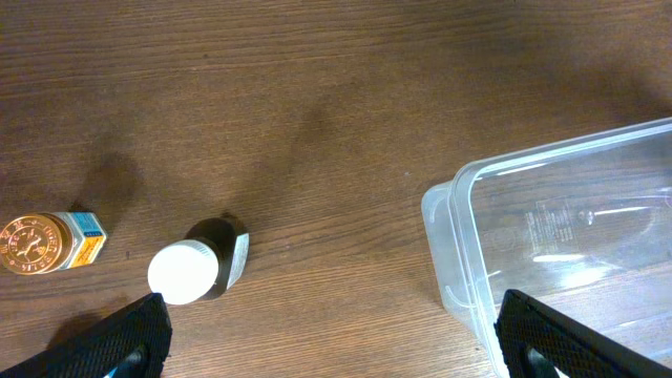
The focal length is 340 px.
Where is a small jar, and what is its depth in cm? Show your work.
Position in the image: (53, 242)
Endpoints: (50, 213), (55, 270)
Size in the image = sqrt((55 - 50)^2 + (270 - 213)^2) = 57 px
True size: about 3.7 cm
Depth = focal length * true size / size in the image = 340 * 3.7 / 57 = 22.1 cm
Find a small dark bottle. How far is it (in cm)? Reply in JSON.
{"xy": [196, 267], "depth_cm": 16.6}
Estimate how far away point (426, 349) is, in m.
0.28
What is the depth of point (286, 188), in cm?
28.3
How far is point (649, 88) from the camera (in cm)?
31.8
